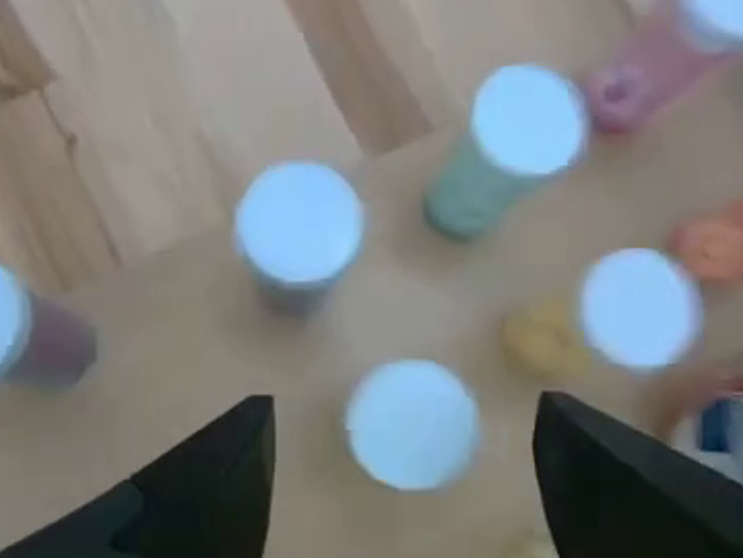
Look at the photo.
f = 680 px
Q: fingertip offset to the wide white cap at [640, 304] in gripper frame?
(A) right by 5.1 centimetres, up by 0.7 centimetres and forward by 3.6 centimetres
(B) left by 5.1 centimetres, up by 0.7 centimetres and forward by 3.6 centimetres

A

